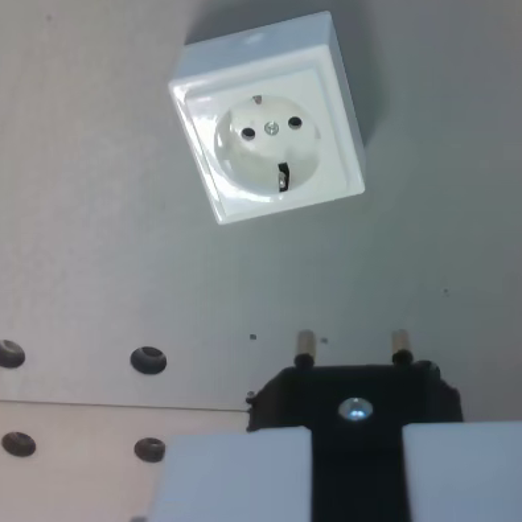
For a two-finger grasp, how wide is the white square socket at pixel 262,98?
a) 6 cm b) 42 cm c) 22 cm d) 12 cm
a)
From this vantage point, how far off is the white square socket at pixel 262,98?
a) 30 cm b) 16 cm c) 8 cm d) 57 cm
a)
